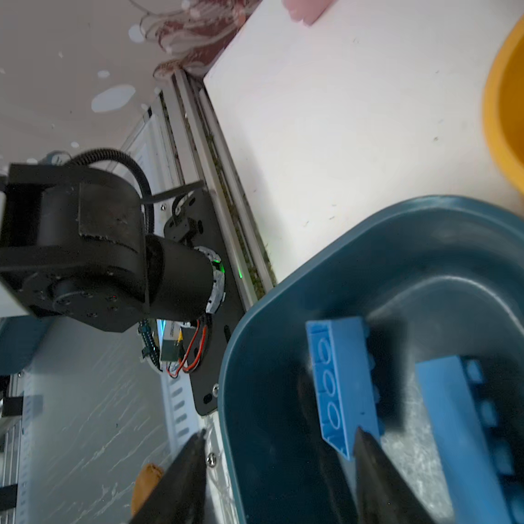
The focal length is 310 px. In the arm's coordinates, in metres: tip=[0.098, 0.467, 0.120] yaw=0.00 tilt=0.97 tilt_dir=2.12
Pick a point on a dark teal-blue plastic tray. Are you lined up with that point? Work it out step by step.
Dark teal-blue plastic tray: at (318, 268)
Going straight down, the gripper lands at: (394, 420)
Gap right in the image ≈ -0.009 m
Gap up in the image ≈ 0.068 m
Image right, in the arm's axes = (cos(yaw), sin(yaw)) = (cos(0.00), sin(0.00)) = (1.000, 0.000)
Image up, in the arm's axes = (-sin(yaw), cos(yaw)) = (0.000, 1.000)
Move = gap right × image right + gap up × image up = -0.009 × (1.000, 0.000) + 0.068 × (0.000, 1.000) = (-0.009, 0.068) m
New position = tip + move = (0.098, 0.467) + (-0.009, 0.068) = (0.089, 0.535) m
Distance to move = √((-0.009)² + 0.068²) = 0.069 m
Lined up (within 0.02 m)? 0.069 ≥ 0.02, so no
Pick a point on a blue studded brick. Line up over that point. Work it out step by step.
Blue studded brick: at (343, 381)
Going straight down, the gripper lands at: (394, 420)
Gap right in the image ≈ -0.012 m
Gap up in the image ≈ 0.019 m
Image right, in the arm's axes = (cos(yaw), sin(yaw)) = (cos(0.00), sin(0.00)) = (1.000, 0.000)
Image up, in the arm's axes = (-sin(yaw), cos(yaw)) = (0.000, 1.000)
Move = gap right × image right + gap up × image up = -0.012 × (1.000, 0.000) + 0.019 × (0.000, 1.000) = (-0.012, 0.019) m
New position = tip + move = (0.098, 0.467) + (-0.012, 0.019) = (0.086, 0.486) m
Distance to move = √((-0.012)² + 0.019²) = 0.022 m
Lined up to begin with (within 0.02 m)? 0.022 ≥ 0.02, so no
